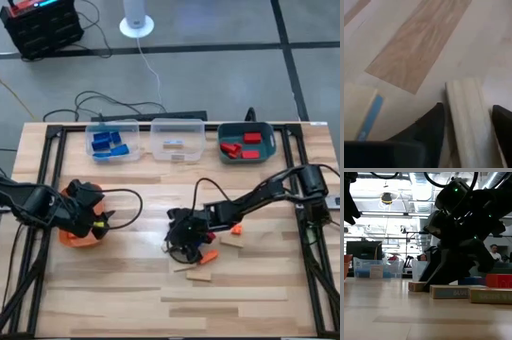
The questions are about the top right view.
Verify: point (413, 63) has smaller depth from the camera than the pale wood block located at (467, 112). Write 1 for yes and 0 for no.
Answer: 0
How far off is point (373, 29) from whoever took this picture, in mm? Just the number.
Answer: 140
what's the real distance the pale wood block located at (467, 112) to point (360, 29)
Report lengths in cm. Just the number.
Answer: 11.4
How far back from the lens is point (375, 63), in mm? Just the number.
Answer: 126
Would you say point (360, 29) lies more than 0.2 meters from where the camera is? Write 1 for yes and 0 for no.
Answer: 0
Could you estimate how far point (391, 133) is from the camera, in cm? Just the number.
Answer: 10.0
